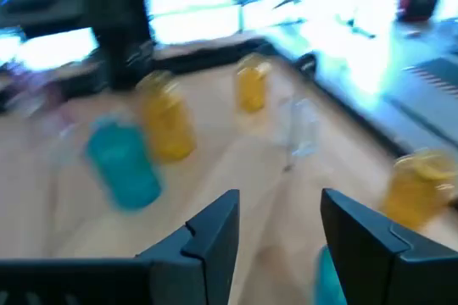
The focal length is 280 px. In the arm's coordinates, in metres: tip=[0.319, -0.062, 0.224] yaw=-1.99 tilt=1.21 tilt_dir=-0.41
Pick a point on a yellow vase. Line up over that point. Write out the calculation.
Yellow vase: at (167, 124)
Where the gripper would land: below the image
Gap right in the image ≈ -0.124 m
Gap up in the image ≈ 0.213 m
Image right, in the arm's axes = (cos(yaw), sin(yaw)) = (cos(-1.99), sin(-1.99)) = (-0.407, -0.913)
Image up, in the arm's axes = (-sin(yaw), cos(yaw)) = (0.913, -0.407)
Move = gap right × image right + gap up × image up = -0.124 × (-0.407, -0.913) + 0.213 × (0.913, -0.407) = (0.245, 0.027) m
Goal = tip + move = (0.319, -0.062) + (0.245, 0.027) = (0.564, -0.035) m
Distance to move = √(0.245² + 0.027²) = 0.246 m
Lined up already (within 0.02 m)? 0.246 ≥ 0.02, so no
